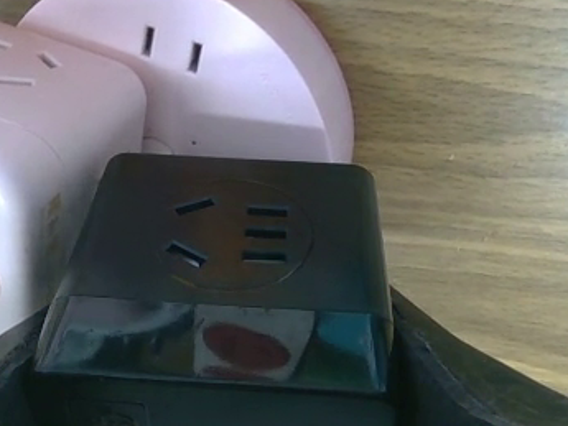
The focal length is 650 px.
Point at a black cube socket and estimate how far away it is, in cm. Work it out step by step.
Location: (213, 352)
Edges: (39, 344), (388, 362)
Size in the image = sqrt((388 - 39)^2 + (362 - 344)^2) = 349 px
Actual size: about 5.6 cm
Depth = focal length * actual size / size in the image = 650 * 5.6 / 349 = 10.4 cm
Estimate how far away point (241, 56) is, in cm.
15.1
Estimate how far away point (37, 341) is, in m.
0.111
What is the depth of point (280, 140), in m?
0.158
